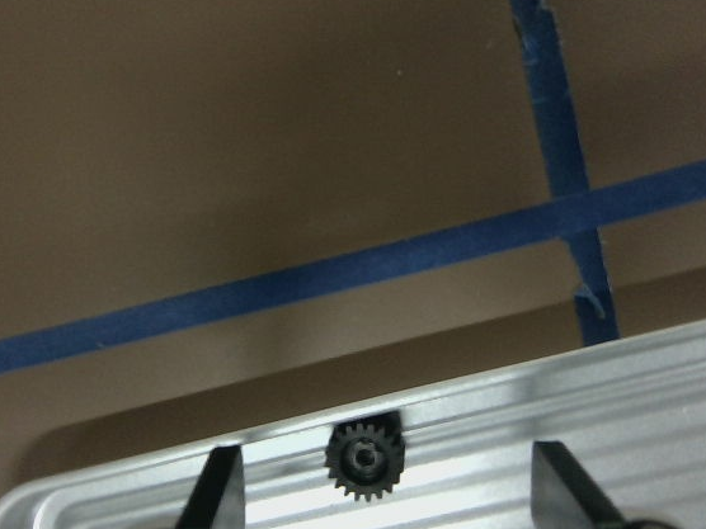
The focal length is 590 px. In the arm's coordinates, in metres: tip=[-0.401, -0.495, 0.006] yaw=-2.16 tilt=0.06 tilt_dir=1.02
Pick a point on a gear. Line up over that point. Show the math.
Gear: pixel (366, 448)
Where the gripper would land: (385, 467)
Offset right in the image ≈ -0.005 m
Offset up in the image ≈ 0.006 m
Image right, in the arm's axes = (cos(yaw), sin(yaw)) = (cos(-2.16), sin(-2.16)) = (-0.556, -0.831)
Image up, in the arm's axes = (-sin(yaw), cos(yaw)) = (0.831, -0.556)
Move = offset right × image right + offset up × image up = -0.005 × (-0.556, -0.831) + 0.006 × (0.831, -0.556) = (0.008, 0.001) m
New position = tip + move = (-0.401, -0.495) + (0.008, 0.001) = (-0.393, -0.494) m
Distance to move = √(0.008² + 0.001²) = 0.008 m
Lined up before moving (within 0.02 m)? 0.008 < 0.02, so yes
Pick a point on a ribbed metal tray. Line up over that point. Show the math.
Ribbed metal tray: pixel (648, 407)
Where the gripper would land: (385, 467)
Offset right in the image ≈ 0.071 m
Offset up in the image ≈ 0.014 m
Image right, in the arm's axes = (cos(yaw), sin(yaw)) = (cos(-2.16), sin(-2.16)) = (-0.556, -0.831)
Image up, in the arm's axes = (-sin(yaw), cos(yaw)) = (0.831, -0.556)
Move = offset right × image right + offset up × image up = 0.071 × (-0.556, -0.831) + 0.014 × (0.831, -0.556) = (-0.028, -0.067) m
New position = tip + move = (-0.401, -0.495) + (-0.028, -0.067) = (-0.429, -0.562) m
Distance to move = √((-0.028)² + (-0.067)²) = 0.073 m
Lined up before moving (within 0.02 m)? 0.073 ≥ 0.02, so no
